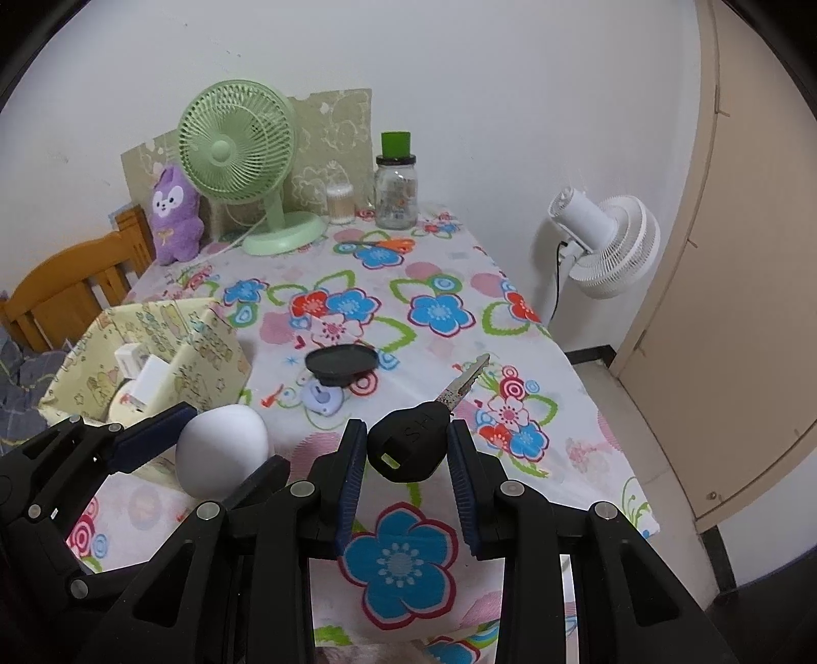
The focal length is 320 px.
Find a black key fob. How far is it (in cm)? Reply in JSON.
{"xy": [407, 446], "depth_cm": 11.4}
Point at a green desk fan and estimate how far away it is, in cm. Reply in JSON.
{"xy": [236, 130], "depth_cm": 31.2}
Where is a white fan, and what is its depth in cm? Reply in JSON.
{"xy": [611, 250], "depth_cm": 57.2}
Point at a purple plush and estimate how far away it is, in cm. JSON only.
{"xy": [177, 227], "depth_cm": 47.3}
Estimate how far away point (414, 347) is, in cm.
33.8
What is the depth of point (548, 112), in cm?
53.2
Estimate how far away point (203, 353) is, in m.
0.222
